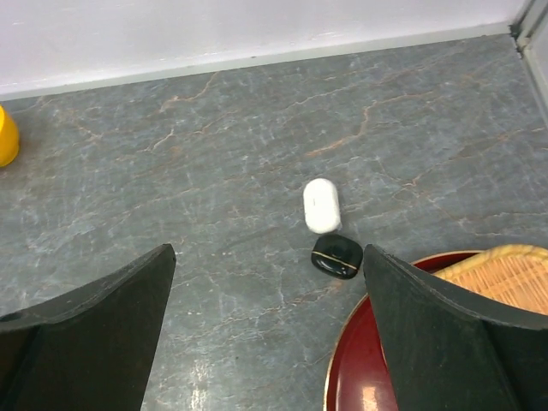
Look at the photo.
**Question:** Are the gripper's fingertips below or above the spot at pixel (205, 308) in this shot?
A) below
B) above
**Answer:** B

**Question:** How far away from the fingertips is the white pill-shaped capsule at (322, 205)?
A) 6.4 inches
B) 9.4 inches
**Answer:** B

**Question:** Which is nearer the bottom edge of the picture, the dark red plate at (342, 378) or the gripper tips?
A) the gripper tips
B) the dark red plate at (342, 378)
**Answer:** B

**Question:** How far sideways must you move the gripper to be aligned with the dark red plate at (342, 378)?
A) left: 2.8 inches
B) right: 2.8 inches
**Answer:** B

